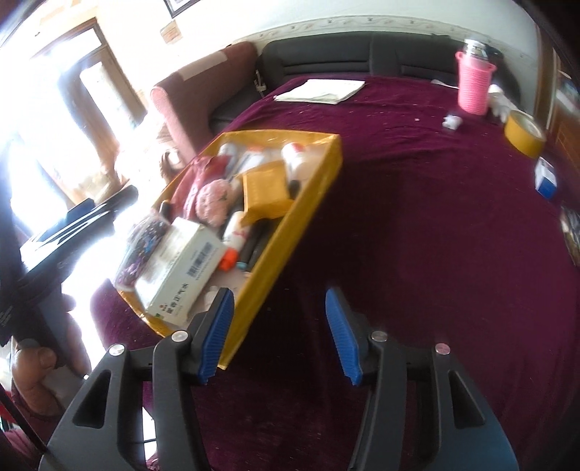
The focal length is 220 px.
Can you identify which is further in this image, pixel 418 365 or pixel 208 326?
pixel 208 326

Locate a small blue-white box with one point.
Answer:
[546, 178]

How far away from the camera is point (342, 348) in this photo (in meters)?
0.08

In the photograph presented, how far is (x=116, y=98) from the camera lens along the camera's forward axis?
1.90 metres

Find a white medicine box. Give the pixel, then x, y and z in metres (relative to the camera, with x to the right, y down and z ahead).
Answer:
[181,268], at (-0.089, 0.027, 0.189)

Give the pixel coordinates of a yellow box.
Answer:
(290, 232)

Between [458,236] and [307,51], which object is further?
[307,51]

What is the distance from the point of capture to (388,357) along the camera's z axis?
6.2cm

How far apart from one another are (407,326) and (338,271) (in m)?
0.09

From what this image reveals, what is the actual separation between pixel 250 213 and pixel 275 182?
45mm

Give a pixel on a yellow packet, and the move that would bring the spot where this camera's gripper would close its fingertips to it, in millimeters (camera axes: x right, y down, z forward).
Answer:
[265,188], offset (-16, -90, 108)

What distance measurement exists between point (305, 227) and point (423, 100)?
443mm

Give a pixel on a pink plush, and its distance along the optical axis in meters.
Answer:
(214, 199), 0.258 meters

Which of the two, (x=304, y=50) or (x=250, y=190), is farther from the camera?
(x=304, y=50)

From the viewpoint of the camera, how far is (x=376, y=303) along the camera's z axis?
0.591 ft

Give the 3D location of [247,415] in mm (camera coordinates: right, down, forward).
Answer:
(-28, 153, 147)

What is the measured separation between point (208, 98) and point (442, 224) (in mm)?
1462

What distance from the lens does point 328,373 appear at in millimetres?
156

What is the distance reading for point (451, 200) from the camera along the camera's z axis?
0.21 metres

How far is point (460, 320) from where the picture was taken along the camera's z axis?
14.1 centimetres

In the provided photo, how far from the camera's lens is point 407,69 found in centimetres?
84.8

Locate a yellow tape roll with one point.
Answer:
(524, 132)

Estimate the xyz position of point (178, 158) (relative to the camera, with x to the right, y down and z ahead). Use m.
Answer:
(-0.717, -0.575, 1.410)
